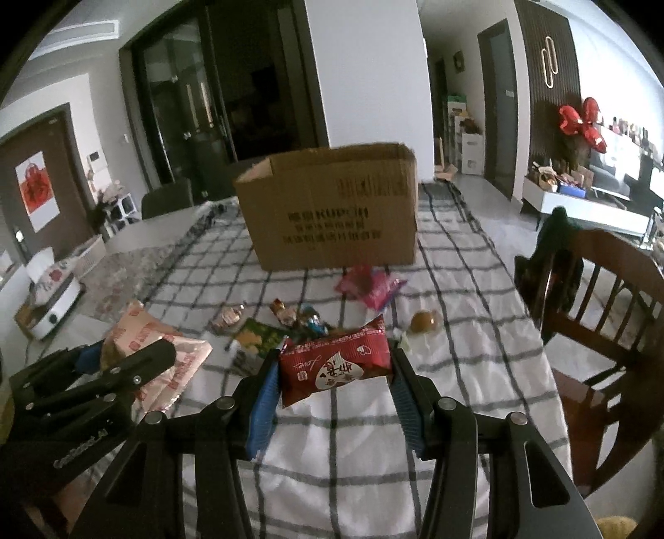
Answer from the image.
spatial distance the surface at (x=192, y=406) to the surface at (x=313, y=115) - 1.50 metres
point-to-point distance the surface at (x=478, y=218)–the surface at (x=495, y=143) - 1.55 metres
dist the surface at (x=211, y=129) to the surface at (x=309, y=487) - 1.96 metres
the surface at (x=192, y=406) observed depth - 0.22 metres
